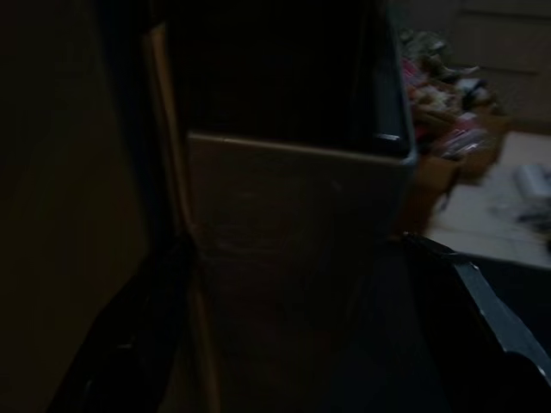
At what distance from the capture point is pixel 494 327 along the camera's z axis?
0.067 m

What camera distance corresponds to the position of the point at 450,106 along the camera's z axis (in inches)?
41.83

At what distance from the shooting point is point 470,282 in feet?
0.248

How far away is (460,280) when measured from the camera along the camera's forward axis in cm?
7.7

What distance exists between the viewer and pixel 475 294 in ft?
0.240

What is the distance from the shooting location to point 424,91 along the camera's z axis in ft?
3.481

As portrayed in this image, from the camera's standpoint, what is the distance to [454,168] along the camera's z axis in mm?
1030
